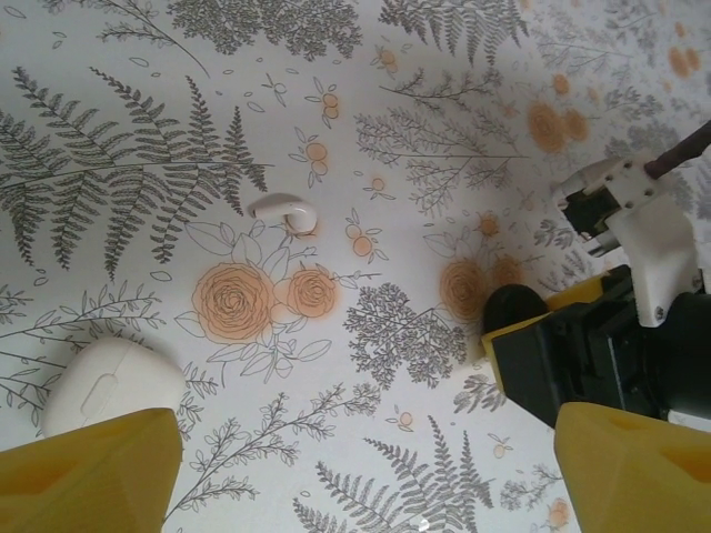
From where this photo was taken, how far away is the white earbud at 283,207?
approximately 0.227 m

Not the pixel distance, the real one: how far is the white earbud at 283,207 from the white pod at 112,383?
approximately 0.112 m

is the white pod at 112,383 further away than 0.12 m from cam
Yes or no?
yes

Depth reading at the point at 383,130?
approximately 0.279 m

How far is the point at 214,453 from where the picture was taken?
approximately 0.198 m

